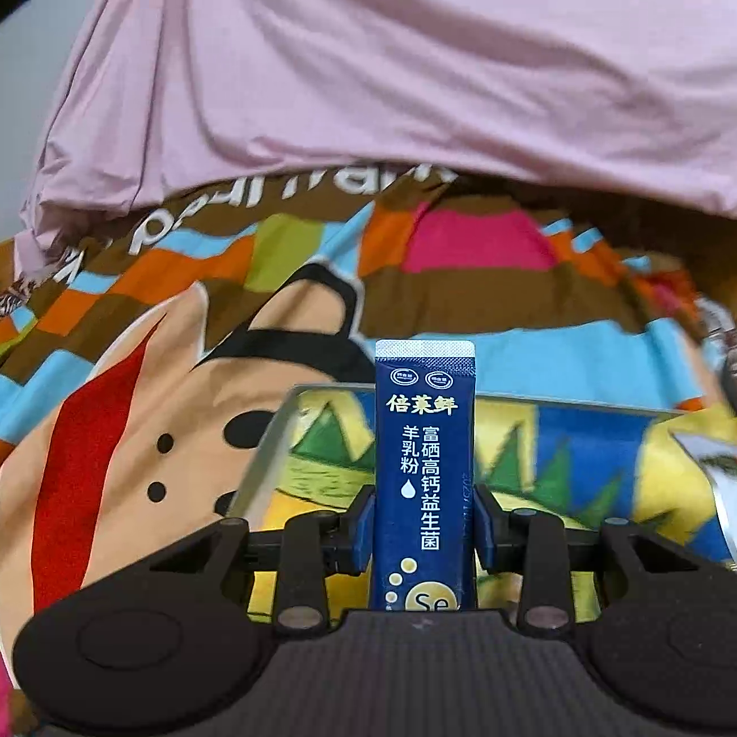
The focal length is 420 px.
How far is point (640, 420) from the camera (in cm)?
29.2
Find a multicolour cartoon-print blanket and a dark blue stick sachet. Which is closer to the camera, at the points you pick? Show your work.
Multicolour cartoon-print blanket: pixel (137, 397), depth ~ 25.0 cm
Dark blue stick sachet: pixel (424, 470), depth ~ 13.5 cm
Compare the depths: 13.5 < 25.0
Closer: dark blue stick sachet
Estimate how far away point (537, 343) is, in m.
0.341
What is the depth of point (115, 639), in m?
0.043
